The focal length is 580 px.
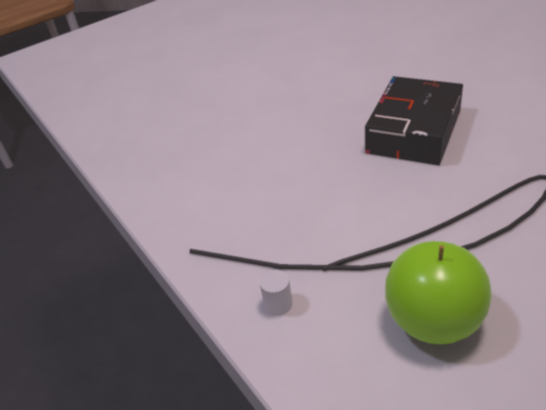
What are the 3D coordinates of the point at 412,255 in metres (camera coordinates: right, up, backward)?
(0.081, -0.030, -0.336)

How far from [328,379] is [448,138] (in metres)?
0.25

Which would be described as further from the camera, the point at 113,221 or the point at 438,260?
the point at 113,221

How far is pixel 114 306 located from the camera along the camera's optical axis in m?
1.47

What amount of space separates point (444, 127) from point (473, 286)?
0.18 meters

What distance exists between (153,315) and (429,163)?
1093mm

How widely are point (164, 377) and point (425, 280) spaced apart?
108.7cm

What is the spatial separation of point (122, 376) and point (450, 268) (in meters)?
1.14

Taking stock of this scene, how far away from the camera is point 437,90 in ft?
1.67

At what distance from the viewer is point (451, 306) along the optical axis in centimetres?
31.5

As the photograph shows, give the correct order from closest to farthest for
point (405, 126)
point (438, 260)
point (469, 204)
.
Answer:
point (438, 260)
point (469, 204)
point (405, 126)

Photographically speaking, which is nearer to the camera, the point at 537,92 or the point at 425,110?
the point at 425,110

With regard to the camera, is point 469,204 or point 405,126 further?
point 405,126

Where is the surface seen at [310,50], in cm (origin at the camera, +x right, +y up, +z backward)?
(4.3, 17.6, -65.7)

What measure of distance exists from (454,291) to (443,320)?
17 mm

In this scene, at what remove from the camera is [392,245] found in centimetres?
41.2

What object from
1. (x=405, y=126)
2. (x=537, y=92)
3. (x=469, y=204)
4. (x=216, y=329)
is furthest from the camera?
(x=537, y=92)

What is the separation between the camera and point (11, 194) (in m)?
1.89

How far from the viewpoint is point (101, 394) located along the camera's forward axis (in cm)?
128.4

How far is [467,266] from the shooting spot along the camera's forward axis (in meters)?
0.32

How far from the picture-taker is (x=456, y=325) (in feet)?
1.05

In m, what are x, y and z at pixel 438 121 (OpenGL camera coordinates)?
(0.136, 0.068, -0.473)

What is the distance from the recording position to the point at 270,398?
33.7 cm
